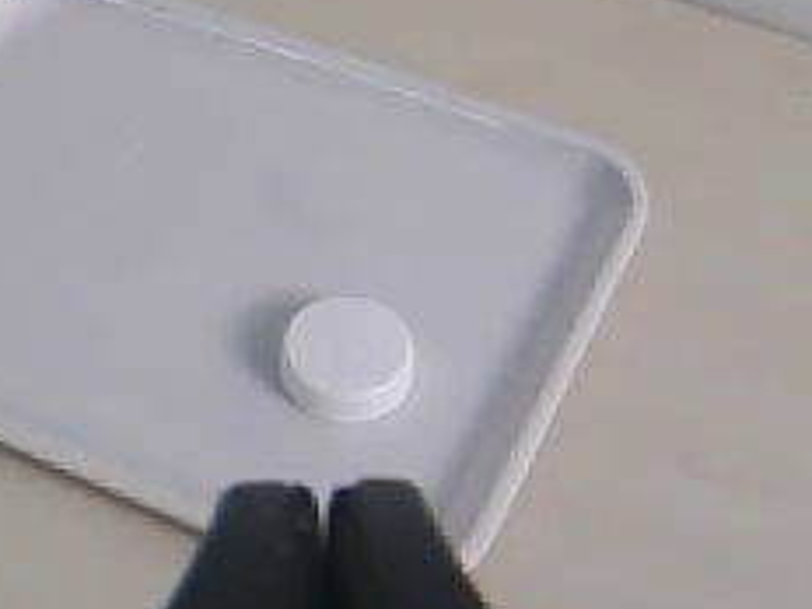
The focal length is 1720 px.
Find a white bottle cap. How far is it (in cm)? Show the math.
Pixel: (348, 348)
Edge pixels: (281, 360), (411, 360)
Apparent size = 411 - 281 = 130 px
True size ~ 3.9 cm
Distance = focal length * true size / apparent size = 1720 * 3.9 / 130 = 51.6 cm
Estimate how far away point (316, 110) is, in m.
0.613
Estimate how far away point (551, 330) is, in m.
0.542
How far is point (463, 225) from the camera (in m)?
0.574
